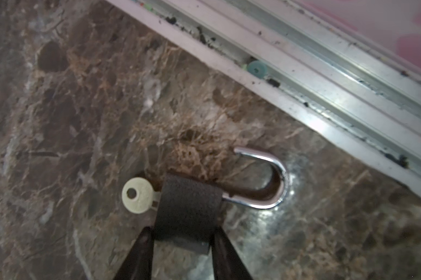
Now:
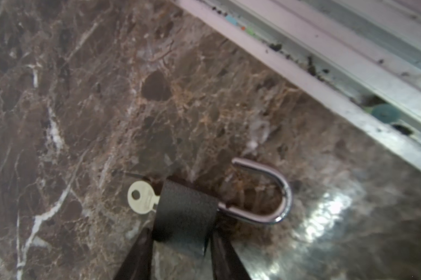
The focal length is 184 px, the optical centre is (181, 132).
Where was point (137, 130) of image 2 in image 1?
[38, 105]
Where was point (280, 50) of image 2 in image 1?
[175, 23]
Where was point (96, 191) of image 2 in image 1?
[0, 179]
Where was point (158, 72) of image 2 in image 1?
[53, 42]
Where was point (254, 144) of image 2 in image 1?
[150, 102]
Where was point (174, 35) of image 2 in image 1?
[64, 4]
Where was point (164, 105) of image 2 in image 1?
[63, 75]
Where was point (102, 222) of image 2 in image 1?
[12, 213]
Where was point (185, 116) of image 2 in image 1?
[84, 83]
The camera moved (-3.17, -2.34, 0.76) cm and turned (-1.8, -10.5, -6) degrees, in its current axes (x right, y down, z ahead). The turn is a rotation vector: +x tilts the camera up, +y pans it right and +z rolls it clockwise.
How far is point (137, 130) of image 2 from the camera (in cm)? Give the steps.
In image 1: (38, 105)
Lens distortion: small
With the camera's turn undone = (38, 105) rotated by (1.8, 10.5, 6) degrees = (88, 91)
Disparity in x = 88 - 137 = -49 px
Pixels from centre = 88 - 181 = -93 px
Depth = (focal length × move right - pixels from centre × move ahead) / disparity = (184 × (-3.17) - (-93) × 0.76) / (-49) = (-583.28 - (-70.68)) / (-49) = -512.6 / (-49) = 10.5 cm
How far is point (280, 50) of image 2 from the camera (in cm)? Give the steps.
In image 1: (175, 23)
Lens distortion: small, but non-square pixels can throw off triangulation
Estimated depth ≈ 10.1 cm
